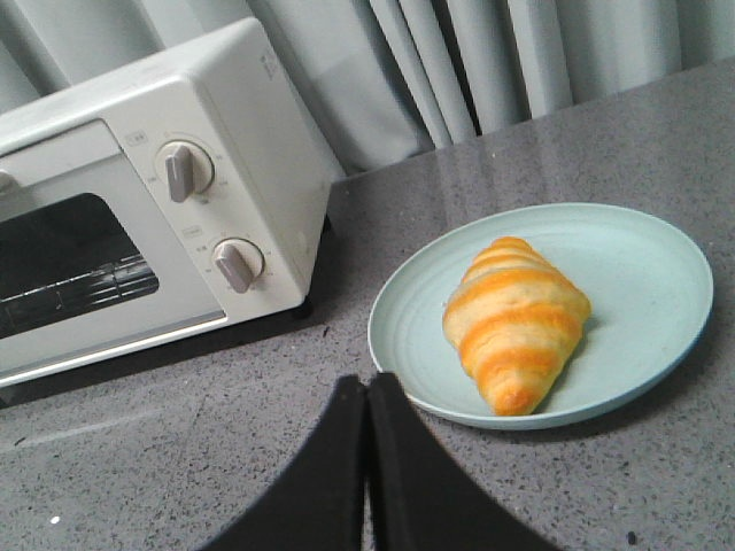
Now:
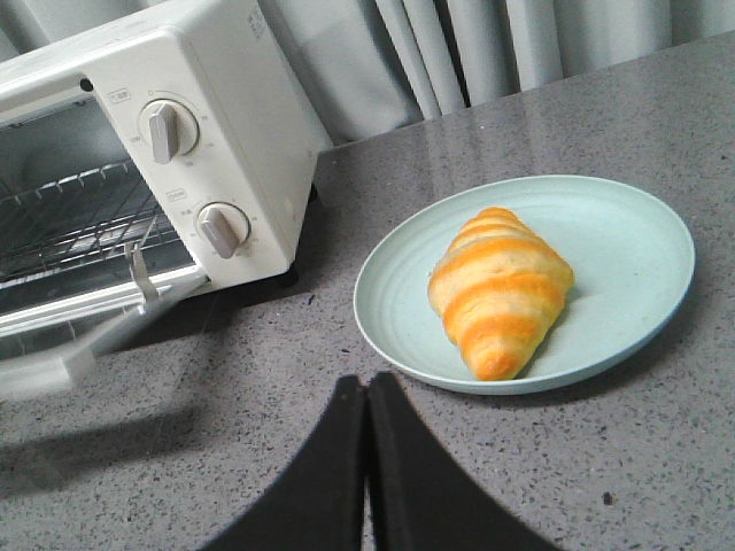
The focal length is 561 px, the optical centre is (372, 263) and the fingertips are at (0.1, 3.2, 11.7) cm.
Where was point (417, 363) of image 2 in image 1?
[433, 397]
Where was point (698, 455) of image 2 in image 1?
[724, 491]
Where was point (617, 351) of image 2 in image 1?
[637, 384]
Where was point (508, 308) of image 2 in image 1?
[524, 340]
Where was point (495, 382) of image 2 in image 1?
[513, 417]
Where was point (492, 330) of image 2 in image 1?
[508, 364]
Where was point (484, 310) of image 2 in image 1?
[499, 343]
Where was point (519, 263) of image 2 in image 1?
[534, 294]
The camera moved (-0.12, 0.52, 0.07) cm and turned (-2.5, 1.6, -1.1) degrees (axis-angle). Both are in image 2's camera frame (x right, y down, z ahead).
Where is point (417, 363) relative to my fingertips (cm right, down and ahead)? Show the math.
Match in image 1: (433, 397)
Lens distortion: small
Corrected for the turn = (433, 397) rotated by (2.5, -1.6, 1.1) degrees = (414, 372)
Shift in y = 372 − 363 = 9 px, too small to triangulate
Depth by eye ≈ 32.7 cm
Right of the camera = (x − centre x) × depth ÷ focal length = (417 − 372) × 32.7 ÷ 561 = 2.6 cm
Down from the camera = (y − centre y) × depth ÷ focal length = (363 − 263) × 32.7 ÷ 561 = 5.8 cm
Offset = (right, down, depth) − fingertips = (2.6, 5.8, 32.7) − (0.1, 3.2, 11.7) = (2.5, 2.6, 21.0) cm
Between the fingers? no
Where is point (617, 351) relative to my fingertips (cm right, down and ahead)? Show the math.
Match in image 1: (637, 384)
Lens distortion: small
Corrected for the turn = (637, 384) rotated by (2.5, -1.6, 1.1) degrees = (614, 362)
Shift in y = 362 − 351 = 11 px
Pixels from centre = 362 − 263 = 99 px
Depth = (focal length × move down − pixels from centre × move ahead) ÷ shift = (561 × 0.52 − 99 × 0.07) ÷ 11 = (291.72 − 6.93) ÷ 11 = 284.79 ÷ 11 = 25.9 cm
Right of the camera = (x − centre x) × depth ÷ focal length = (617 − 372) × 25.9 ÷ 561 = 11.3 cm
Down from the camera = (y − centre y) × depth ÷ focal length = (351 − 263) × 25.9 ÷ 561 = 4.1 cm
Offset = (right, down, depth) − fingertips = (11.3, 4.1, 25.9) − (0.1, 3.2, 11.7) = (11.2, 0.9, 14.2) cm
Between the fingers? no
